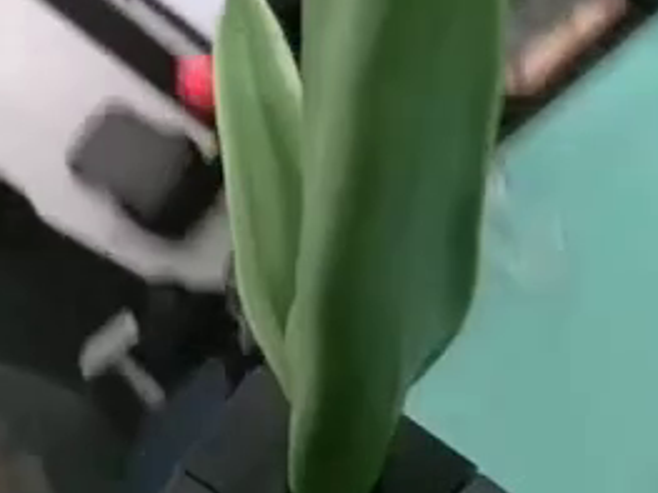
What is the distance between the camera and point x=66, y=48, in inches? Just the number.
140.2
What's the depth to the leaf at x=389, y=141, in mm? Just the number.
73
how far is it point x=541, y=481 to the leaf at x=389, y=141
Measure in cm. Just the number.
49.2
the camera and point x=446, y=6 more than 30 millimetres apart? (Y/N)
Y
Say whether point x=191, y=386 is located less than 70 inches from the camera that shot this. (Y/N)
N
